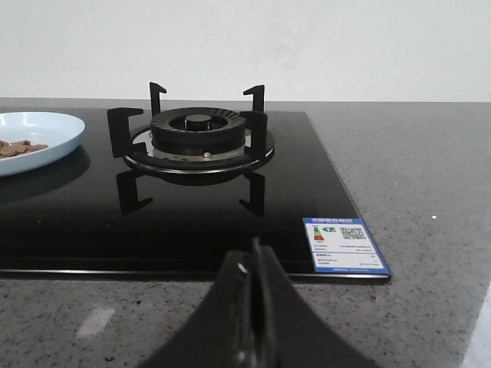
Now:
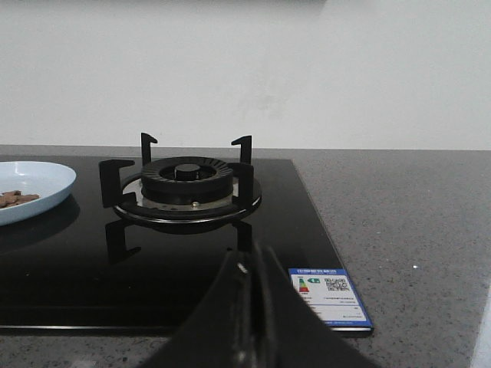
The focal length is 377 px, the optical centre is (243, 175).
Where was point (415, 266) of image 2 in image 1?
[434, 216]
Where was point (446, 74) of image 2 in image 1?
[472, 19]
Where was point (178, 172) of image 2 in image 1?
[188, 122]
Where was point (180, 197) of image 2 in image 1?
[191, 147]
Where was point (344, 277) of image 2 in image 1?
[361, 226]
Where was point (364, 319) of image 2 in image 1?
[381, 267]
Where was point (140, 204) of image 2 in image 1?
[150, 154]
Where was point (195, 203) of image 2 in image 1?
[206, 154]
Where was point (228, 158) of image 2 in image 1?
[240, 110]
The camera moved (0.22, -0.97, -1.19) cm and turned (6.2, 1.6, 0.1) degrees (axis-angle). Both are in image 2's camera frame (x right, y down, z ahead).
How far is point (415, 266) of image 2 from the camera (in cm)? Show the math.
Match in image 1: (434, 216)
Lens distortion: small
With the camera's turn undone = (434, 216) rotated by (-6.2, -1.6, -0.1) degrees = (424, 257)
Shift in x = 424 - 415 = 9 px, too small to triangulate
Estimated depth ≈ 32.9 cm
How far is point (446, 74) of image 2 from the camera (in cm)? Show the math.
Match in image 1: (472, 19)
Lens distortion: small
With the camera's turn undone = (472, 19) rotated by (-6.2, -1.6, -0.1) degrees = (449, 67)
Shift in y = 67 - 74 = -7 px, too small to triangulate
Estimated depth ≈ 70.2 cm
